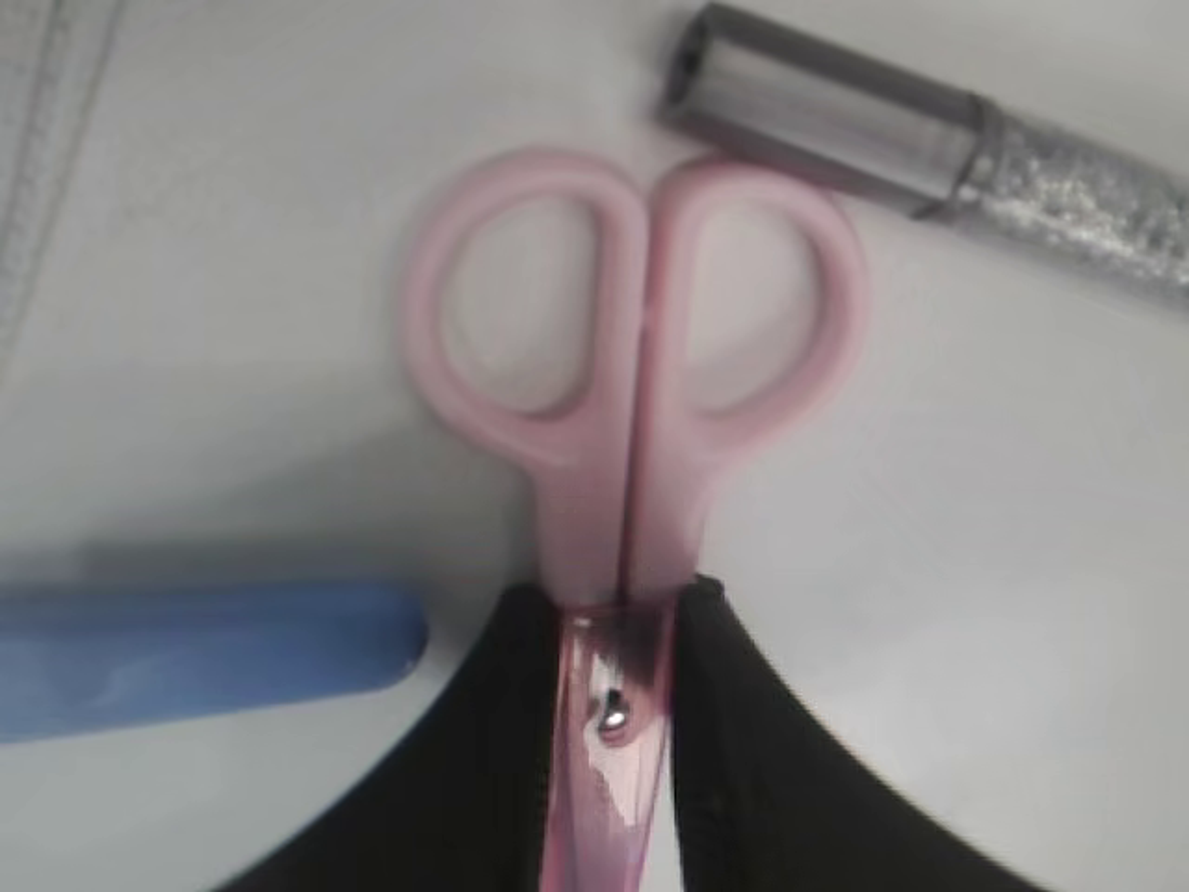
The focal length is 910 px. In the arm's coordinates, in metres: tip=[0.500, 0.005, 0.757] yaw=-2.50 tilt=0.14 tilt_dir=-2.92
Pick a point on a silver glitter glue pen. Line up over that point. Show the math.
Silver glitter glue pen: at (807, 106)
Going straight down, the gripper lands at: (611, 656)
Gap right in the image ≈ 0.017 m
Gap up in the image ≈ 0.070 m
Image right, in the arm's axes = (cos(yaw), sin(yaw)) = (cos(-2.50), sin(-2.50)) = (-0.801, -0.598)
Image up, in the arm's axes = (-sin(yaw), cos(yaw)) = (0.598, -0.801)
Move = gap right · image right + gap up · image up = 0.017 · (-0.801, -0.598) + 0.070 · (0.598, -0.801) = (0.028, -0.066) m
Goal = tip + move = (0.500, 0.005) + (0.028, -0.066) = (0.528, -0.061) m
Length of the move = √(0.028² + (-0.066)²) = 0.072 m
Lined up before moving (within 0.02 m)? 0.072 ≥ 0.02, so no
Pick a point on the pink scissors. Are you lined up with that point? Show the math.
Pink scissors: at (625, 465)
Going straight down, the gripper lands at: (611, 656)
Gap right in the image ≈ 0.001 m
Gap up in the image ≈ 0.031 m
Image right, in the arm's axes = (cos(yaw), sin(yaw)) = (cos(-2.50), sin(-2.50)) = (-0.801, -0.598)
Image up, in the arm's axes = (-sin(yaw), cos(yaw)) = (0.598, -0.801)
Move = gap right · image right + gap up · image up = 0.001 · (-0.801, -0.598) + 0.031 · (0.598, -0.801) = (0.018, -0.025) m
Goal = tip + move = (0.500, 0.005) + (0.018, -0.025) = (0.518, -0.020) m
Length of the move = √(0.018² + (-0.025)²) = 0.031 m
Lined up (within 0.02 m)? 0.031 ≥ 0.02, so no
